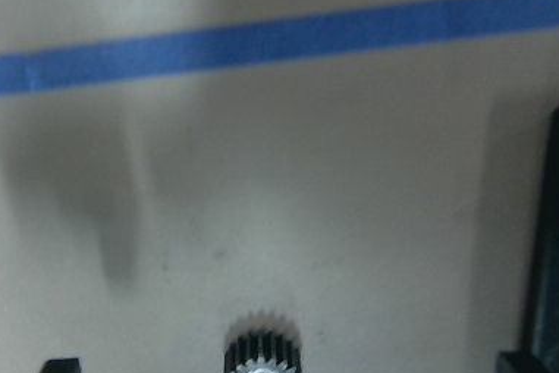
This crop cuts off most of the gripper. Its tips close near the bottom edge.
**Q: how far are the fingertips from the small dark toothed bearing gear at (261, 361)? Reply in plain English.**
From the end effector fingertips to the small dark toothed bearing gear at (261, 361) it is 0.8 in.

